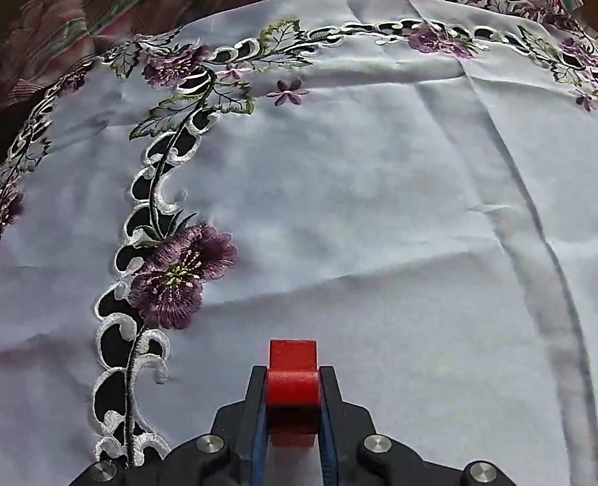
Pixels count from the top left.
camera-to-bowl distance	bowl not found
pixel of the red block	column 293, row 392
